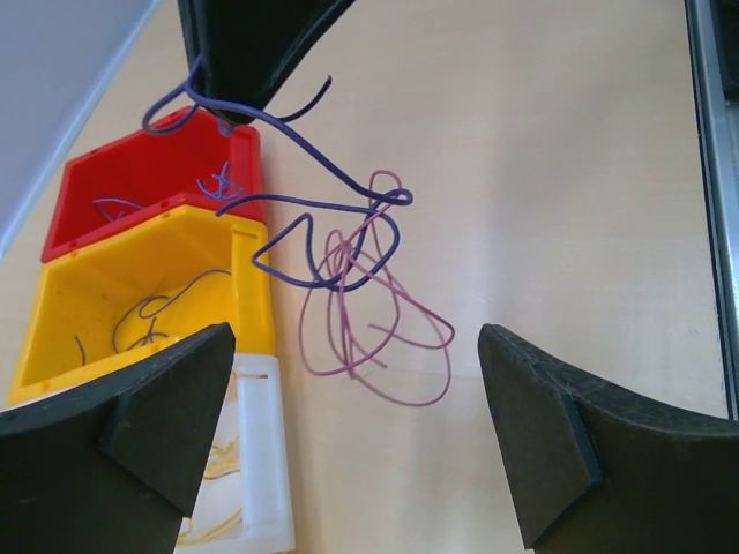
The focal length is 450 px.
the yellow bin at (83, 337) forward offset from the jaw tips along the tool axis	11.6 centimeters
the yellow bin at (83, 337) side-to-side offset from the fingertips	Left: 23.1 centimeters
